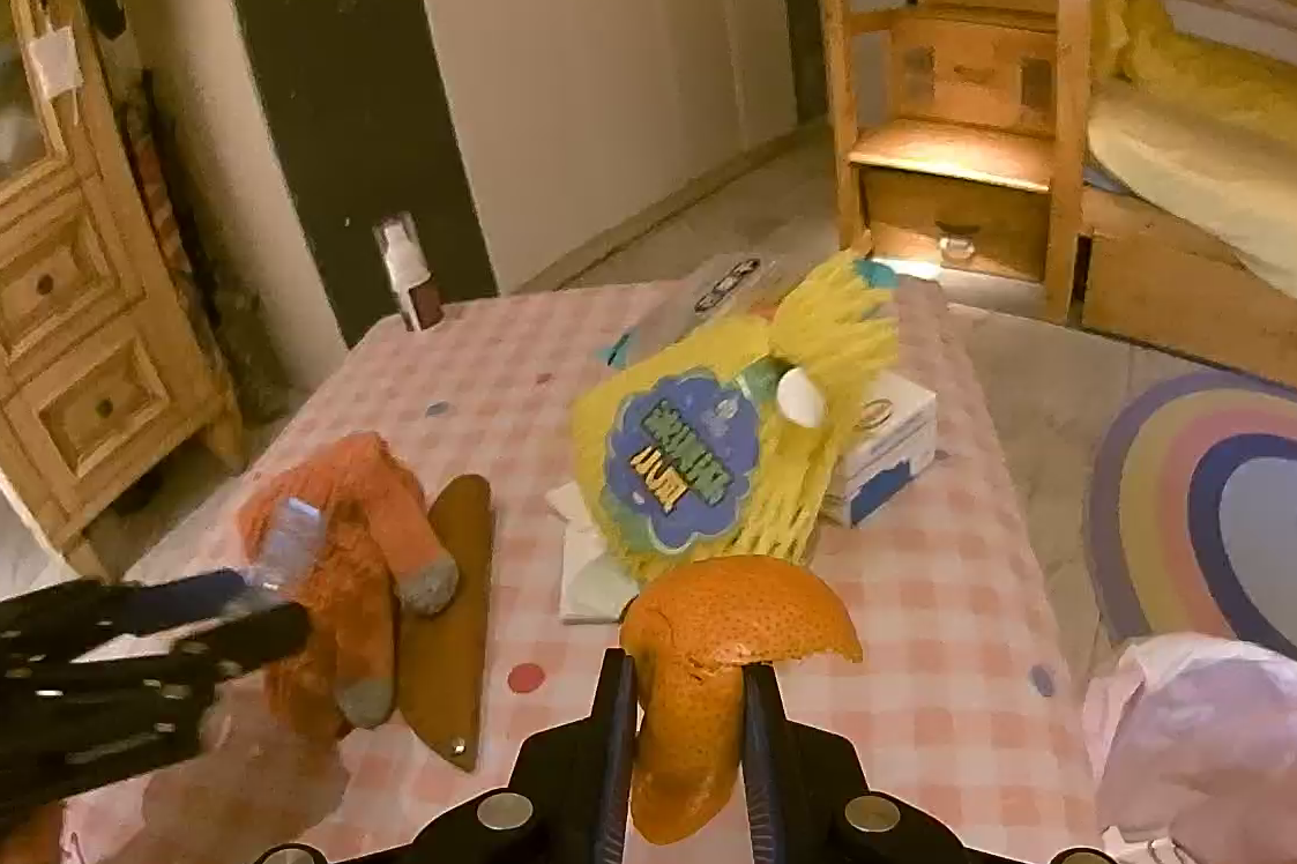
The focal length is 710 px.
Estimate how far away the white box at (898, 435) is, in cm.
31.6
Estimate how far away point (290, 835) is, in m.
0.217
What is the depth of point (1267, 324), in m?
0.933
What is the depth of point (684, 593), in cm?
12.0
